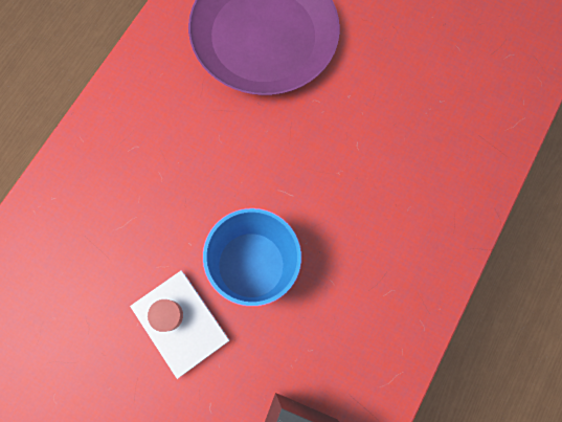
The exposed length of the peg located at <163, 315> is 24 mm.
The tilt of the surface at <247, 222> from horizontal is 84 deg.
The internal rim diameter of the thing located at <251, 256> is 85 mm.
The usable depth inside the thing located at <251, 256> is 69 mm.
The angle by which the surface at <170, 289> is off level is 0 deg.
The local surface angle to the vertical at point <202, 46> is 56 deg.
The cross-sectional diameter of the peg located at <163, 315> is 32 mm.
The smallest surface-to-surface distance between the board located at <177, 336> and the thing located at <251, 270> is 25 mm.
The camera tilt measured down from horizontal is 75 deg.
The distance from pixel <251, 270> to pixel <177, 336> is 104 mm.
